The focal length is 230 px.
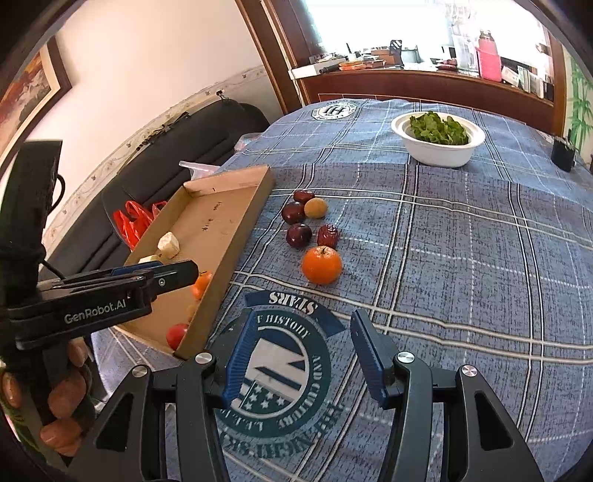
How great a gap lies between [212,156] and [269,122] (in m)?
0.560

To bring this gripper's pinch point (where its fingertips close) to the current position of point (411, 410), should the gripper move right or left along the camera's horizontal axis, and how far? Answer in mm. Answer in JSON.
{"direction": "right", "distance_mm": 30}

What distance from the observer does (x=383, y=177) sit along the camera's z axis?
11.39 inches

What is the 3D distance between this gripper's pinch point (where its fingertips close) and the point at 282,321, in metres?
0.076

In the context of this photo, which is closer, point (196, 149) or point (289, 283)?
point (289, 283)

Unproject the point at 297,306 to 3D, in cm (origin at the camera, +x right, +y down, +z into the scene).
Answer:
(-0.4, 4.7, 20.6)

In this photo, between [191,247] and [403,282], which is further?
[191,247]

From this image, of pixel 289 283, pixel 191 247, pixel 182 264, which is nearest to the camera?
pixel 182 264

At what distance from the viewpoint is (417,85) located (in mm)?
543

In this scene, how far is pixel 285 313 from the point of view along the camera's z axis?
0.205 m

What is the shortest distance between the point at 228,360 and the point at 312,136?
486 mm

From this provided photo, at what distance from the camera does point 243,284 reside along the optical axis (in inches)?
9.50

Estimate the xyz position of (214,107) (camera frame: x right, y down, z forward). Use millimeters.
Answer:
(-505, -847, 1035)

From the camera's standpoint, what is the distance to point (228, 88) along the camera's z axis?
1154 mm

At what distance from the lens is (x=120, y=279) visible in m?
0.086

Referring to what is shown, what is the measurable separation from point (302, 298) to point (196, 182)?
0.326m

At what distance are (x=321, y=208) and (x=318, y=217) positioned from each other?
0.011 metres

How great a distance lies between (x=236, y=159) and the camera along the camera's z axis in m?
0.474

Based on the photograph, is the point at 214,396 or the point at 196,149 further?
the point at 196,149

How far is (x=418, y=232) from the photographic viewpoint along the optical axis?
213 mm

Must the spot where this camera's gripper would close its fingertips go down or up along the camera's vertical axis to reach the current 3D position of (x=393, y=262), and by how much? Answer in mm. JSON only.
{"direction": "up", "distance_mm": 30}

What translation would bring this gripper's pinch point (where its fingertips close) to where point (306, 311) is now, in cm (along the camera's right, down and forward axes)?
(0.3, 1.3, 7.1)

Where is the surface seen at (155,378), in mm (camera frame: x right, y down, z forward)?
(-53, 45, 61)

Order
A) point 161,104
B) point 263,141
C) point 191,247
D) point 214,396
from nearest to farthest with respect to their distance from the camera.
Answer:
point 214,396 < point 191,247 < point 263,141 < point 161,104

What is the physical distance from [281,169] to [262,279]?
210 mm

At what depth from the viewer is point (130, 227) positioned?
0.837 meters

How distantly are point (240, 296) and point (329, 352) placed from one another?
0.364 ft
